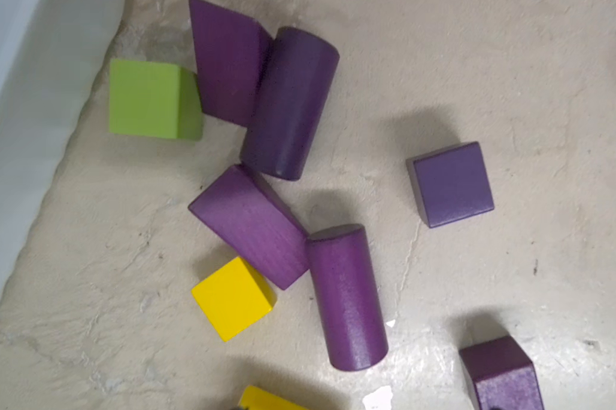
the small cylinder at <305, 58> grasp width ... 2.9cm
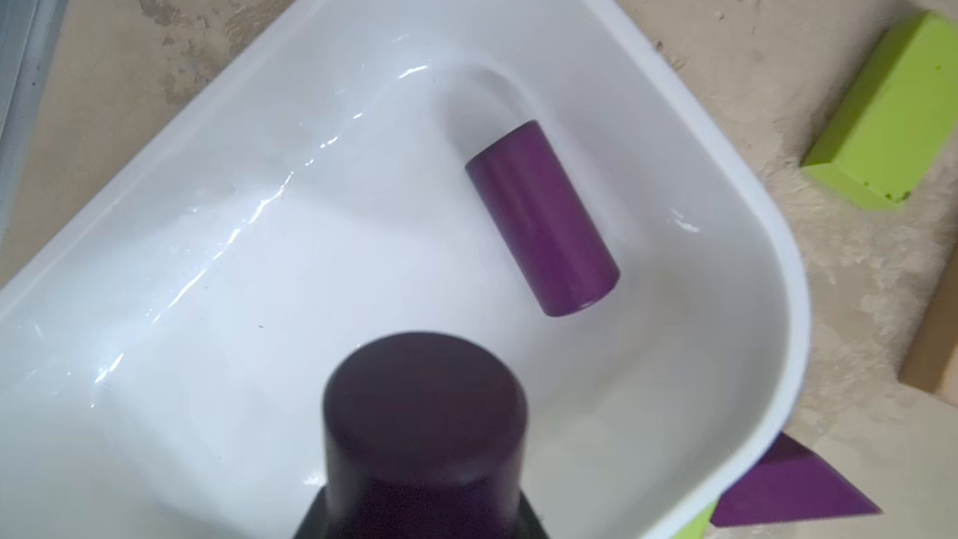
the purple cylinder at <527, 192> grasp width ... 2.8cm
